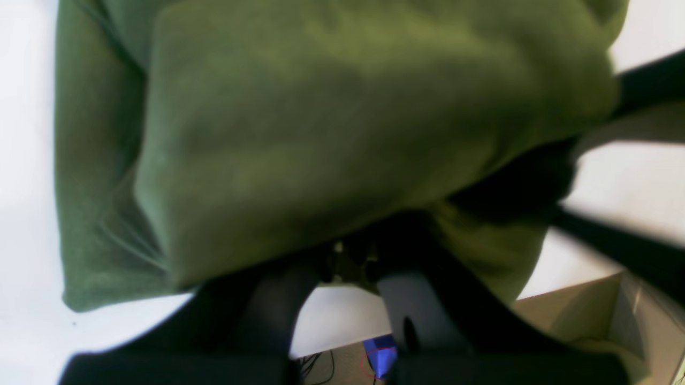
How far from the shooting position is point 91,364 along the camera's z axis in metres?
0.04

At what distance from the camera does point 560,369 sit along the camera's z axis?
4.0cm

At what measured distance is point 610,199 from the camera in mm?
190

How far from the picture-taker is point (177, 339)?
50 mm

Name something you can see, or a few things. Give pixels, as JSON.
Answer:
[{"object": "T-shirt", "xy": [321, 133]}]

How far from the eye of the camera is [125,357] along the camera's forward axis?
0.130 feet

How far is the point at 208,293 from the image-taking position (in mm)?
60

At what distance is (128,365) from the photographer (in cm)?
3.9

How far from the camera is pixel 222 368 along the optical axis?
39 mm
